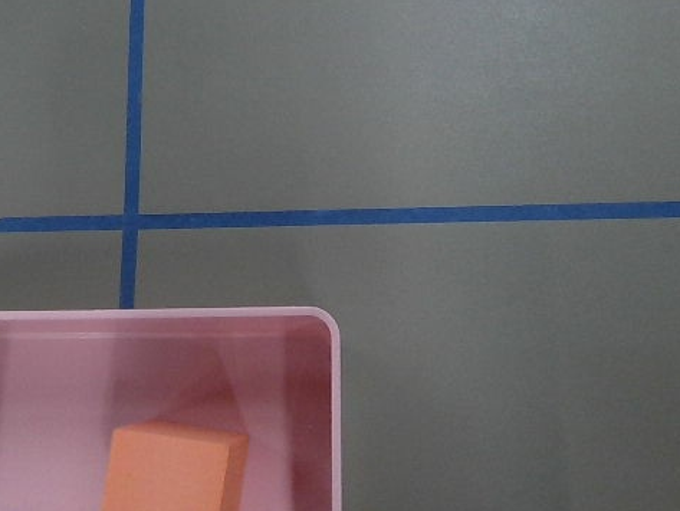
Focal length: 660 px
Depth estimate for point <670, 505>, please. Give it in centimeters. about 39.1 centimeters
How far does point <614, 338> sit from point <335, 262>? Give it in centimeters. about 17.4 centimeters
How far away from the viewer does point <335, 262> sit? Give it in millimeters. about 421 millimeters
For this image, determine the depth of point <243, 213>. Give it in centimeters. about 42.9 centimeters
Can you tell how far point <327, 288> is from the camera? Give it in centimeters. about 41.9 centimeters
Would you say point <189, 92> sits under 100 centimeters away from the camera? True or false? true
